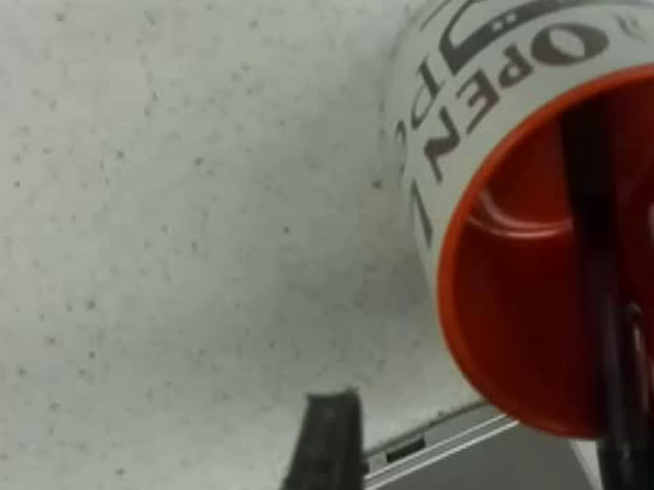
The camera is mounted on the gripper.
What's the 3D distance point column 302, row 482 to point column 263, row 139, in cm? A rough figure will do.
About 17 cm.

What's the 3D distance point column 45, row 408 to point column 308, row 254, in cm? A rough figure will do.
About 9 cm.

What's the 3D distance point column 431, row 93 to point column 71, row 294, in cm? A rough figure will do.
About 13 cm.

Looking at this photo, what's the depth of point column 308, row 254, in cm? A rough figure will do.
About 30 cm.

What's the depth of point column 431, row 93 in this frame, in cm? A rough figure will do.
About 23 cm.

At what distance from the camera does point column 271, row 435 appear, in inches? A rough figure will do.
About 13 in.

